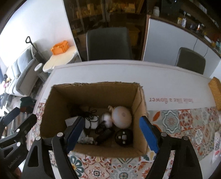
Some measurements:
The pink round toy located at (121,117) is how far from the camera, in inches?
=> approx. 9.5 inches
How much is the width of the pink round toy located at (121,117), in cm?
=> approx. 6.2 centimetres
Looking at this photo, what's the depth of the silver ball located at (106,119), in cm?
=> approx. 25.8 centimetres
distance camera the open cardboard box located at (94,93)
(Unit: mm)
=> approx. 225 millimetres
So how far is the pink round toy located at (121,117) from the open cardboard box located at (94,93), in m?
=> approx. 0.103 metres
